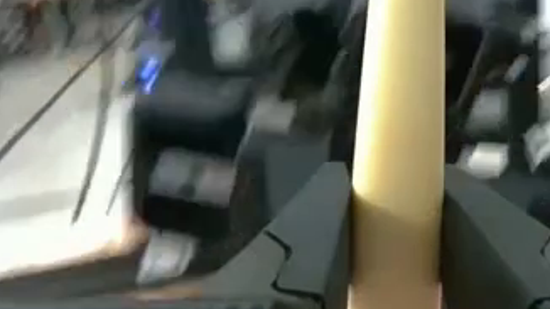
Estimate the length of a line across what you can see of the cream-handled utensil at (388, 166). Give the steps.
Physical span ≈ 1.5 cm
Edges: (353, 165), (442, 169)
Apparent span = √((442 - 353)² + (169 - 165)²) = 89 px
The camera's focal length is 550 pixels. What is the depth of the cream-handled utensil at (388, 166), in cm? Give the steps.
Distance = focal length · physical span / apparent span = 550 · 1.5 / 89 = 9.3 cm
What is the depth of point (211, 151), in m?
0.208
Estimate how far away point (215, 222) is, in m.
0.214
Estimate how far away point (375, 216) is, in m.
0.091
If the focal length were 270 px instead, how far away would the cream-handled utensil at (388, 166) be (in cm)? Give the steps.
Distance = focal length · physical span / apparent span = 270 · 1.5 / 89 = 4.6 cm
